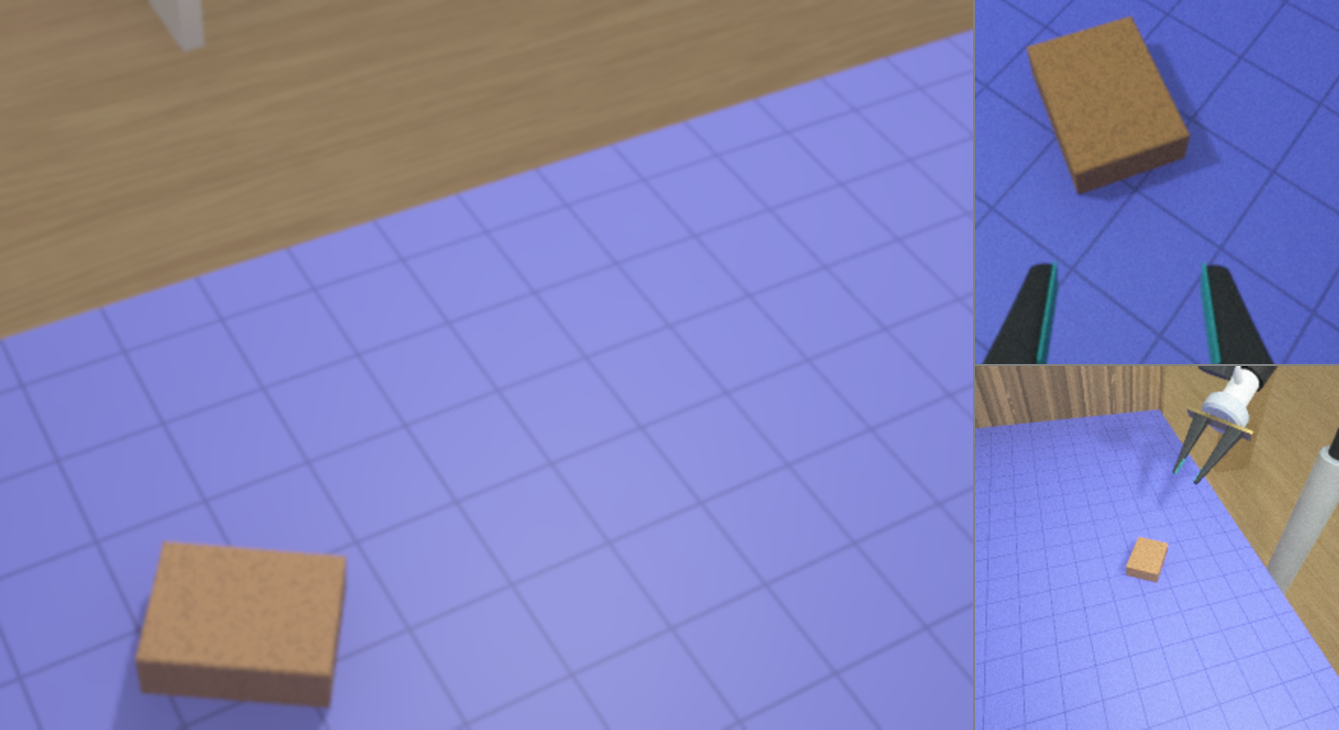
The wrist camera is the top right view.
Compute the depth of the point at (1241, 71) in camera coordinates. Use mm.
In camera coordinates, the point at (1241, 71) has a depth of 295mm.

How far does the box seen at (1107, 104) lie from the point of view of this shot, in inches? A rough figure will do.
From the lens, the box seen at (1107, 104) is about 10in away.

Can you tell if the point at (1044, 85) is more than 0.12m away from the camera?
yes

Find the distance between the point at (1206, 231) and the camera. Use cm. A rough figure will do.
From where the picture was taken, the point at (1206, 231) is about 26cm away.

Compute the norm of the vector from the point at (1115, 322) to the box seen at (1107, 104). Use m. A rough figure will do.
The distance of the point at (1115, 322) from the box seen at (1107, 104) is about 0.09m.

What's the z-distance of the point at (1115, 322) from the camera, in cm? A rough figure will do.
Looking through the camera, the point at (1115, 322) is about 24cm away.

